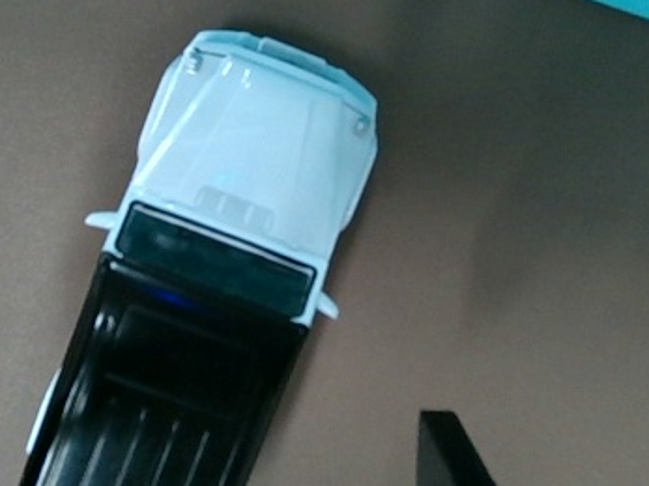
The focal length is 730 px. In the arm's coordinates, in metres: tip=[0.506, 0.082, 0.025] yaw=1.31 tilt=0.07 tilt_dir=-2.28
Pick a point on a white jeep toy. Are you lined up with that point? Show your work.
White jeep toy: at (201, 365)
Where the gripper would land: (213, 425)
Offset right in the picture ~ -0.001 m
Offset up in the picture ~ 0.017 m
Picture right, in the arm's axes = (cos(yaw), sin(yaw)) = (cos(1.31), sin(1.31)) = (0.258, 0.966)
Picture up, in the arm's axes = (-sin(yaw), cos(yaw)) = (-0.966, 0.258)
Move = offset right * picture right + offset up * picture up = -0.001 * (0.258, 0.966) + 0.017 * (-0.966, 0.258) = (-0.017, 0.003) m
Goal = tip + move = (0.506, 0.082) + (-0.017, 0.003) = (0.489, 0.085) m
Length of the move = sqrt((-0.017)**2 + 0.003**2) = 0.017 m
Lined up (within 0.02 m)? 0.017 < 0.02, so yes
